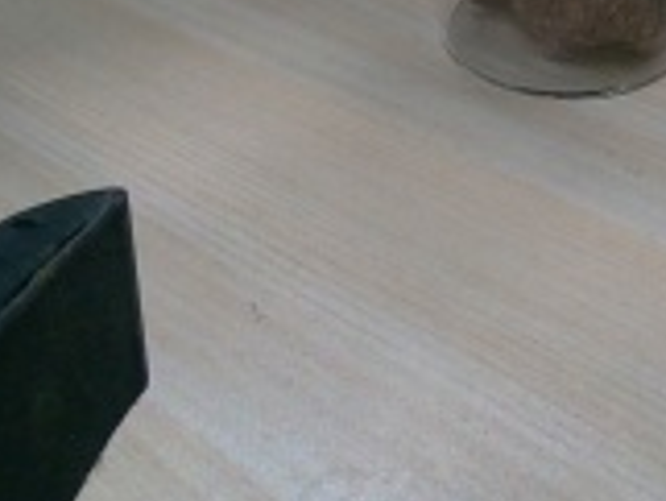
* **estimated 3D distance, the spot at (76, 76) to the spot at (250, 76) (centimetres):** 4.4
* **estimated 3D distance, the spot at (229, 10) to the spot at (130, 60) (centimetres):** 3.1
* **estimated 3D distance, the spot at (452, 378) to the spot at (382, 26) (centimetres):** 11.3
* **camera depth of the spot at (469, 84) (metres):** 0.209
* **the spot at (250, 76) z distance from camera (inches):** 8.7
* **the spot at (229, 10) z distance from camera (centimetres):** 24.6
